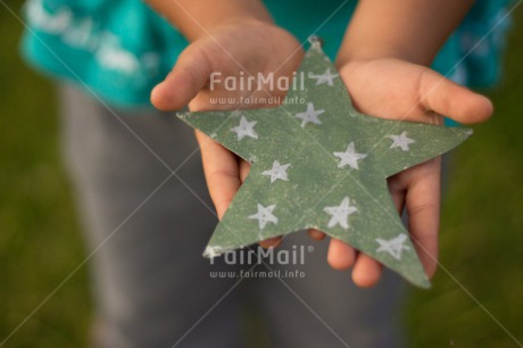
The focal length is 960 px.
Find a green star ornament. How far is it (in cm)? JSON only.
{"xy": [323, 168], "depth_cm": 50.1}
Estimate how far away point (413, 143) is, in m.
0.507
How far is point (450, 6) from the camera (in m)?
0.558
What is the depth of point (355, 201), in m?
0.484
